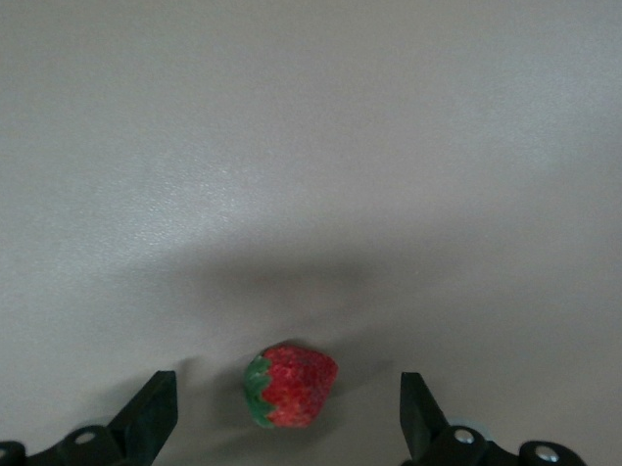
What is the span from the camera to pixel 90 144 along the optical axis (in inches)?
6.28

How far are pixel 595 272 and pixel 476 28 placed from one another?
13.5 cm

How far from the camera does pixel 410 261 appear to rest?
176 mm

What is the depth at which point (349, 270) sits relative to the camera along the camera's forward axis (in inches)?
6.79

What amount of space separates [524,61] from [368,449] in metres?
0.201

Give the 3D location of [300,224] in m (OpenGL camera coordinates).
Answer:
(-0.005, 0.004, -0.170)

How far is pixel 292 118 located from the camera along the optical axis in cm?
17.1

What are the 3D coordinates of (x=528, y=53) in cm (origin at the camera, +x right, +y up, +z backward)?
(10.7, 8.9, -18.6)

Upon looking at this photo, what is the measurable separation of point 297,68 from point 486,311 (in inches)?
5.69

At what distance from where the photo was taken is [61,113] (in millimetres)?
158

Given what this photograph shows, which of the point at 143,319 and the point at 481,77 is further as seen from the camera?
the point at 481,77

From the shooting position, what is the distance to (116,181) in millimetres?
160

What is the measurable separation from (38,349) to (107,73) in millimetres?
118

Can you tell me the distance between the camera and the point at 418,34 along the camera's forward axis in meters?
0.179

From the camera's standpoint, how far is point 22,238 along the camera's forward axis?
0.155 meters

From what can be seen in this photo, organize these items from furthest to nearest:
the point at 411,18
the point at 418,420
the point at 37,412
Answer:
the point at 411,18 > the point at 37,412 > the point at 418,420

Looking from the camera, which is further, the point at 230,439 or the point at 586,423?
the point at 586,423

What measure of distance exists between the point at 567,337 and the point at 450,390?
0.067m

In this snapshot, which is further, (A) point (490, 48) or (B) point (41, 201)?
(A) point (490, 48)

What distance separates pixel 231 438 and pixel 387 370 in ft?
0.246

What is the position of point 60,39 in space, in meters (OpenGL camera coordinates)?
(-0.105, 0.081, -0.159)

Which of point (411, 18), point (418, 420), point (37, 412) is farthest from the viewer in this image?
point (411, 18)

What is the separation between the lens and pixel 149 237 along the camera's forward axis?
0.162 metres
